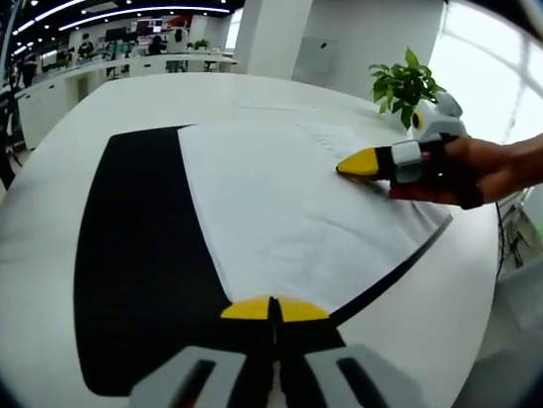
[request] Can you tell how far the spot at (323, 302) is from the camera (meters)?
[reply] 0.126
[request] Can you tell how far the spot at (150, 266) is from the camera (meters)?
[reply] 0.121
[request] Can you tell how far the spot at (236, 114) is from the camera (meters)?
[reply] 0.374
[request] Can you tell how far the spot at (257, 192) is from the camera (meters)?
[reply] 0.200
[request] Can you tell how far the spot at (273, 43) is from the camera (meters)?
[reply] 2.194
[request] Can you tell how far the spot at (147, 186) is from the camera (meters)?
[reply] 0.178
